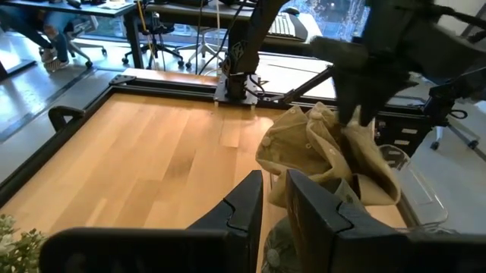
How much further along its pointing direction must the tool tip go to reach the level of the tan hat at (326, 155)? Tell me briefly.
It's 6.9 inches.
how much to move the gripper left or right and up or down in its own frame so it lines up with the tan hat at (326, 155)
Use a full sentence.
It's 3.5 inches to the right and 2.5 inches down in the gripper's frame.
